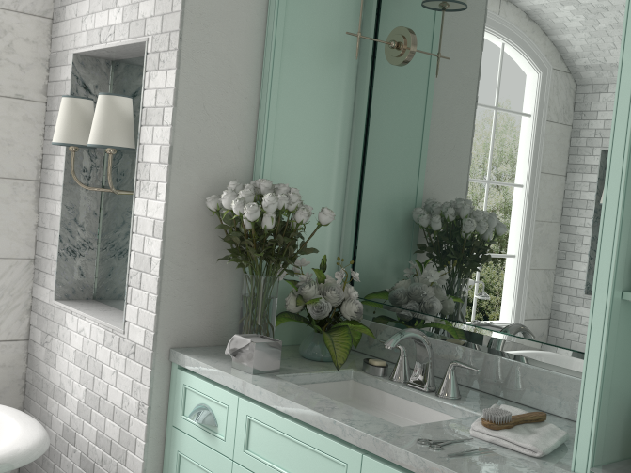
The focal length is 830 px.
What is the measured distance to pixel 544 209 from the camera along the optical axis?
8.69 ft

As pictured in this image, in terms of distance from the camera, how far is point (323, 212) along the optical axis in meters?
2.89

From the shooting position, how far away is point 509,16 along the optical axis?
2.79 meters

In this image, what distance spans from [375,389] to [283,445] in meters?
0.51

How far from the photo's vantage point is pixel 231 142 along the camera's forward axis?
3.09 meters

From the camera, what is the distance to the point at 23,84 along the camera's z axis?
3794 millimetres

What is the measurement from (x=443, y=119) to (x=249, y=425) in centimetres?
127

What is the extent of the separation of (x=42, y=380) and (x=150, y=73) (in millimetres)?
1574

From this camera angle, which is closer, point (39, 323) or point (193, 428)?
point (193, 428)

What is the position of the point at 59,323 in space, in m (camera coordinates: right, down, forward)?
(-1.12, 0.38, 3.65)

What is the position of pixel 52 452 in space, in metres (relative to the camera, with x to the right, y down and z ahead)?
(-1.16, 0.95, 3.66)

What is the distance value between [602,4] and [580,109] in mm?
318

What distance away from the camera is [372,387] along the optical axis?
2.89 metres

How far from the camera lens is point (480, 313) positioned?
284cm

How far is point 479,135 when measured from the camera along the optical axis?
2.87 meters

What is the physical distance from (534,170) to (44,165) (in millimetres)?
2284

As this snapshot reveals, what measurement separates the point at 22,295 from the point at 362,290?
5.46 ft

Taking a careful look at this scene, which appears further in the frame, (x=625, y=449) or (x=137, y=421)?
(x=137, y=421)

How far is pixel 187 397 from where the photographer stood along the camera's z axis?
116 inches

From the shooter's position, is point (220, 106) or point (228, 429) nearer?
point (228, 429)

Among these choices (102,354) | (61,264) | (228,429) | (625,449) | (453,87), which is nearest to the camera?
(625,449)

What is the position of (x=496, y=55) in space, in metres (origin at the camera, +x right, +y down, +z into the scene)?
(0.61, -0.61, 2.82)

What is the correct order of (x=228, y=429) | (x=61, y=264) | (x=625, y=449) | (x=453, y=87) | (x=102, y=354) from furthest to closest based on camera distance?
(x=61, y=264), (x=102, y=354), (x=453, y=87), (x=228, y=429), (x=625, y=449)
